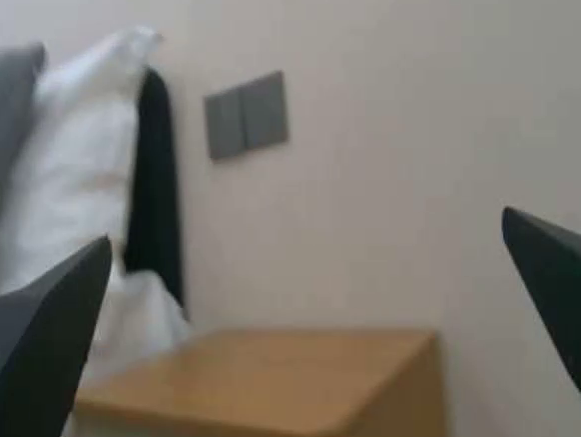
Looking through the camera, pixel (540,363) is about sixty-four centimetres away.
The depth offset of pixel (255,273) relative to pixel (425,269) is sixteen centimetres.
Looking through the camera, pixel (356,314) is about seventy-seven centimetres away.
From where the picture was taken, pixel (423,248) is about seventy-one centimetres away.
